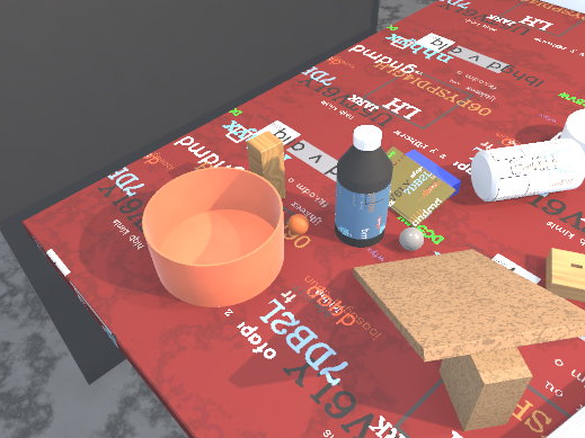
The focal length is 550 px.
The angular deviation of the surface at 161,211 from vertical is 1 degree.
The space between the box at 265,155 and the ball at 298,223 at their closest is 50 mm.
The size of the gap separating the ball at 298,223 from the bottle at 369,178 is 33 mm.
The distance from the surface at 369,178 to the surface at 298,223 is 119 mm.
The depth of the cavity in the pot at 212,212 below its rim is 71 mm.
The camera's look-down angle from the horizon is 45 degrees.
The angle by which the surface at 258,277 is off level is 89 degrees.
